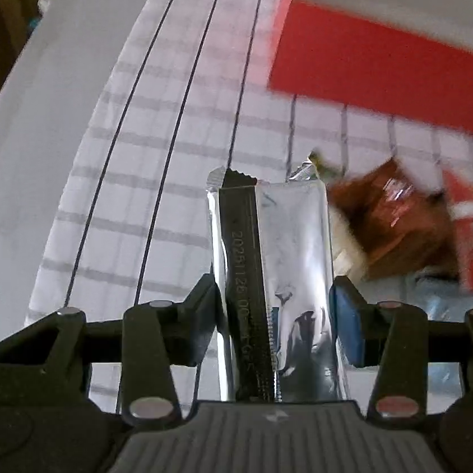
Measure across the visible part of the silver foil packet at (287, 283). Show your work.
Actual size ≈ 3.6 cm
Edges: (219, 288), (331, 280)
Size in the image = √((331 − 219)² + (288 − 280)²) = 112 px
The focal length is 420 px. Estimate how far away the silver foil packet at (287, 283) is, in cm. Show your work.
Depth = focal length × actual size ÷ size in the image = 420 × 3.6 ÷ 112 = 13.5 cm
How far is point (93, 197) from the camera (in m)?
0.292
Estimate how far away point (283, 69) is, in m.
0.345
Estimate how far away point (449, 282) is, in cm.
28.4
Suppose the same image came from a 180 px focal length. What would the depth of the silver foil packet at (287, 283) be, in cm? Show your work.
Depth = focal length × actual size ÷ size in the image = 180 × 3.6 ÷ 112 = 5.8 cm
